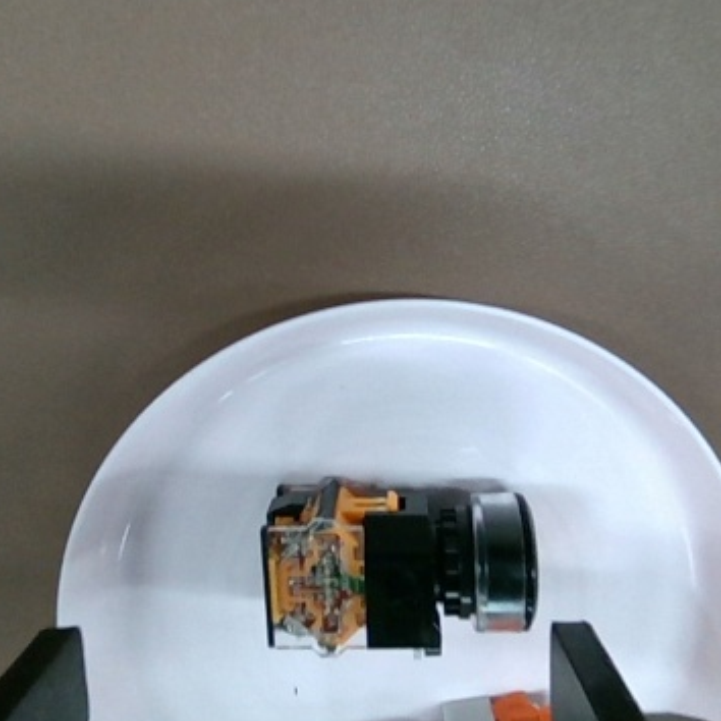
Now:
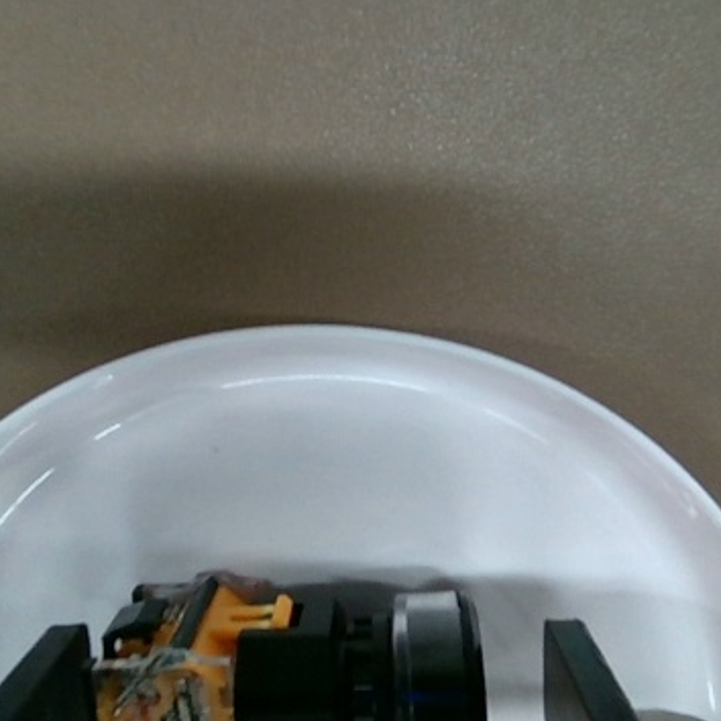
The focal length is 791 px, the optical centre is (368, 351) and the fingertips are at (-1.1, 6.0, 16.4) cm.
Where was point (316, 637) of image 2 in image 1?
[419, 517]
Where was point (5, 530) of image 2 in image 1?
[186, 446]
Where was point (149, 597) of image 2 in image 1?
[289, 493]
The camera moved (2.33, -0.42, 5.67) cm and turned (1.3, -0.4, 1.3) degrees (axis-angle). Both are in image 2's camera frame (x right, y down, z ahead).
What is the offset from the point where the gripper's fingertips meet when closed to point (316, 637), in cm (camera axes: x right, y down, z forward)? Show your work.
Match in image 1: (419, 517)
Lens distortion: small
With the camera's turn undone = (419, 517) rotated by (-1.3, 0.4, -1.3) degrees = (429, 535)
Shift in x = 429 - 316 = 113 px
Pixels from centre = 429 - 368 = 61 px
Depth = (focal length × move right - pixels from centre × move ahead) / shift = (791 × 2.33 - 61 × 5.67) / 113 = (1843.03 - 345.87) / 113 = 1497.16 / 113 = 13.2 cm
Right of the camera = (x - centre x) × depth / focal length = (316 - 368) × 13.2 / 791 = -0.9 cm
Down from the camera = (y - centre y) × depth / focal length = (637 - 351) × 13.2 / 791 = 4.8 cm
Offset = (right, down, depth) - fingertips = (-0.9, 4.8, 13.2) - (-1.1, 6.0, 16.4) = (0.2, -1.2, -3.2) cm
If I closed now, would that point be between the fingertips? maybe
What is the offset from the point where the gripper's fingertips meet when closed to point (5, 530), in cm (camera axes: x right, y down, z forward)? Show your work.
Match in image 1: (186, 446)
Lens distortion: small
With the camera's turn undone = (186, 446) rotated by (-1.3, 0.4, -1.3) degrees = (194, 468)
Shift in x = 194 - 5 = 189 px
Pixels from centre = 194 - 368 = -174 px
Depth = (focal length × move right - pixels from centre × move ahead) / shift = (791 × 2.33 - (-174) × 5.67) / 189 = (1843.03 - (-986.58)) / 189 = 2829.61 / 189 = 15.0 cm
Right of the camera = (x - centre x) × depth / focal length = (5 - 368) × 15.0 / 791 = -6.9 cm
Down from the camera = (y - centre y) × depth / focal length = (530 - 351) × 15.0 / 791 = 3.4 cm
Offset = (right, down, depth) - fingertips = (-6.9, 3.4, 15.0) - (-1.1, 6.0, 16.4) = (-5.8, -2.6, -1.4) cm
If I closed now, would that point be between the fingertips? no
